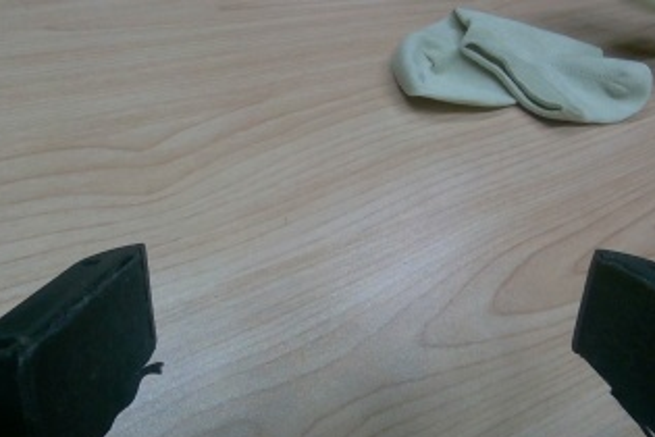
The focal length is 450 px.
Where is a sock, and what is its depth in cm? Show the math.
Location: (570, 86)
Edges: (462, 49), (643, 103)
Size in the image = sqrt((643 - 462)^2 + (103 - 49)^2) = 189 px
Real size: about 9.6 cm
Distance = focal length * real size / size in the image = 450 * 9.6 / 189 = 22.9 cm
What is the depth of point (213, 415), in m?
0.12
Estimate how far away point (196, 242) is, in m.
0.15
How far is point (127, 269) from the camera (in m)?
0.08
